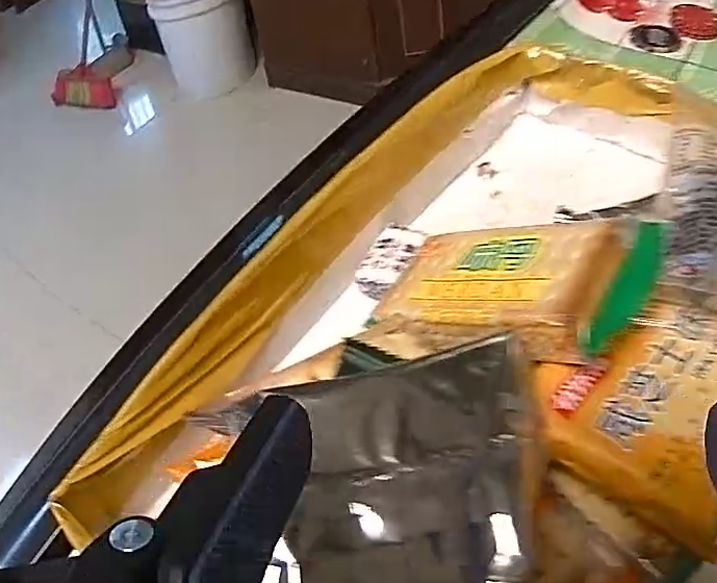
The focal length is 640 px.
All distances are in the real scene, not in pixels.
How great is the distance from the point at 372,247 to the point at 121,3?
2325 millimetres

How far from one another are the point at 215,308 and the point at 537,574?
131mm

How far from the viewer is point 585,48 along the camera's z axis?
14.62 inches

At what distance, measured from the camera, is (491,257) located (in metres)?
0.214

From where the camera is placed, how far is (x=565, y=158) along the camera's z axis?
0.975 ft

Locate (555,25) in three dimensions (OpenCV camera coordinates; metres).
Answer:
(0.123, -0.173, 0.378)

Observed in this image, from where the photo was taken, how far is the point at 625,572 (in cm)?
16.1

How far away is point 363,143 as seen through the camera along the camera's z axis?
1.105 feet

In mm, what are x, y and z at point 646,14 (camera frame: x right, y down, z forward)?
(200, -199, 394)

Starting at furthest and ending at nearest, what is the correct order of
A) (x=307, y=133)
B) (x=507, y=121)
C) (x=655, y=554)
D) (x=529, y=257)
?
1. (x=307, y=133)
2. (x=507, y=121)
3. (x=529, y=257)
4. (x=655, y=554)

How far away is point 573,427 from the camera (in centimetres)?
16.9

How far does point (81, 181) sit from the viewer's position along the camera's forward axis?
173.7 centimetres

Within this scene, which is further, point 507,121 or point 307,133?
point 307,133

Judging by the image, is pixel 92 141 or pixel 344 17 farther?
pixel 92 141

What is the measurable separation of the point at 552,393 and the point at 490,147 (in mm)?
168

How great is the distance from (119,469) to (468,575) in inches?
4.73

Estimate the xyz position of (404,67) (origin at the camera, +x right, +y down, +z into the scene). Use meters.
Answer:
(0.104, -0.572, 1.576)

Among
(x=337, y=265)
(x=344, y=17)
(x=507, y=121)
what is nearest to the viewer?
(x=337, y=265)

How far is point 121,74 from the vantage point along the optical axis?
2.136 metres

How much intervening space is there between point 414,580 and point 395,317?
0.334 feet

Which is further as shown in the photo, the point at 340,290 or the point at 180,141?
the point at 180,141

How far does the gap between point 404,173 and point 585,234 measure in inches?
3.91

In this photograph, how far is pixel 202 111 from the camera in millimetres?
1840
